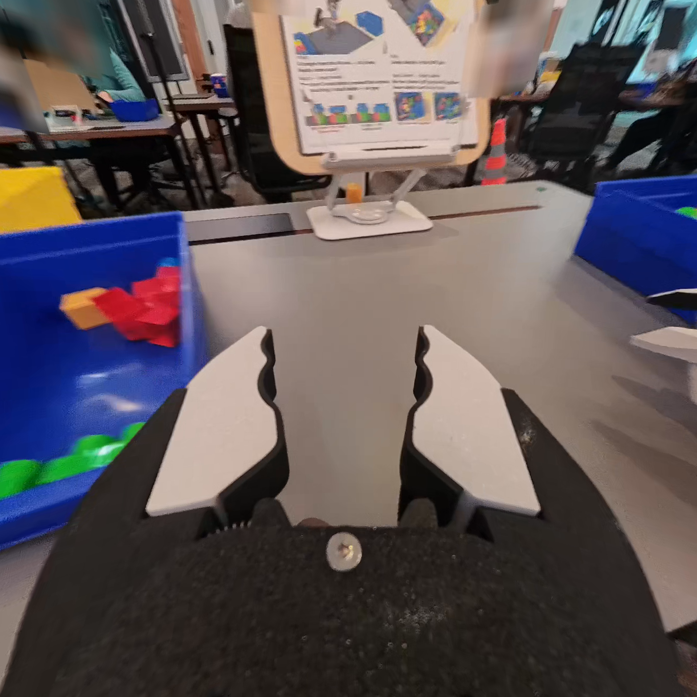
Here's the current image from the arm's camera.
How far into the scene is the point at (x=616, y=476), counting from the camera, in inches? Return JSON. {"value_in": 8.8}
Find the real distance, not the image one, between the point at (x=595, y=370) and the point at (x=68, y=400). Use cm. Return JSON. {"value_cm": 51.9}
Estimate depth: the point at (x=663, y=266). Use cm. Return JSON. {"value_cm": 36.4}
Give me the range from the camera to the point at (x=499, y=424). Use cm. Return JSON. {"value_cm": 7.8}
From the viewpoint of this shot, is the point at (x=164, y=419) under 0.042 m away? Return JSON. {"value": false}
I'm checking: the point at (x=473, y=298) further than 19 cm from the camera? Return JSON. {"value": true}
